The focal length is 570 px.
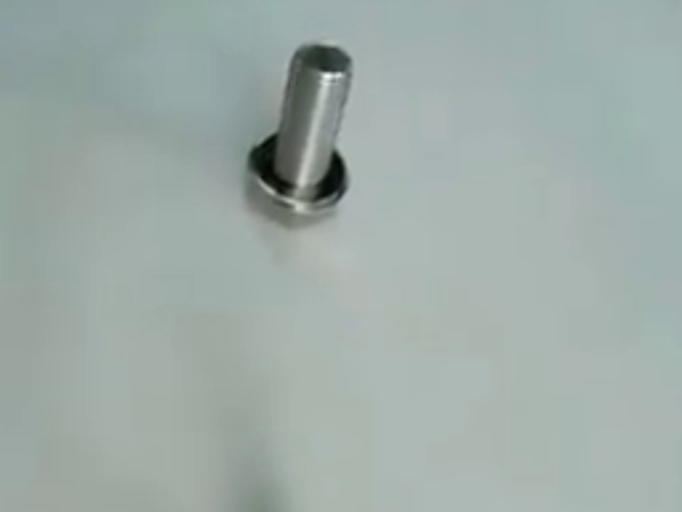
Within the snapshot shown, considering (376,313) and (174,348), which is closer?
(174,348)

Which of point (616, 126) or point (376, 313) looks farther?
point (616, 126)

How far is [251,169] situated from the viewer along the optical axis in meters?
0.205

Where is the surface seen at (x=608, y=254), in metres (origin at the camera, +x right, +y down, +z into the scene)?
(0.129, -0.005, 0.252)

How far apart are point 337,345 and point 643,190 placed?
215mm

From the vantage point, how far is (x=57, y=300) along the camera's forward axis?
17.6cm

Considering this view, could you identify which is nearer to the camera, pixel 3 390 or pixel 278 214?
pixel 3 390

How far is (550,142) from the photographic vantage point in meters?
0.289

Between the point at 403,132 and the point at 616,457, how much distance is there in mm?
167

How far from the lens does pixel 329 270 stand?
0.207 meters

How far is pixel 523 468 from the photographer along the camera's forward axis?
18.1 cm

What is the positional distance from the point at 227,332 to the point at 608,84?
31.9 cm

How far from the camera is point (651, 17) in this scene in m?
0.477

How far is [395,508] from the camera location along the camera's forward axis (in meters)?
0.163

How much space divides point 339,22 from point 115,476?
26.4 cm

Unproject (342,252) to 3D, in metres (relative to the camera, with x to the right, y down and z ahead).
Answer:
(0.001, -0.002, 0.213)

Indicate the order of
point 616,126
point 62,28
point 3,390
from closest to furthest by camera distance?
point 3,390, point 62,28, point 616,126

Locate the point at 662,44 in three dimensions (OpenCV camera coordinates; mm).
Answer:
(303, -205, 440)

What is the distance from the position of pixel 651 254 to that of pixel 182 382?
235mm

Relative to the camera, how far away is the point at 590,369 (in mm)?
212

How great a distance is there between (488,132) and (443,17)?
10.9 cm

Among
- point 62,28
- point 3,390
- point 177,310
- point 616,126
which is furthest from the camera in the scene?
point 616,126

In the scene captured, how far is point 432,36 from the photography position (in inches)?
12.66
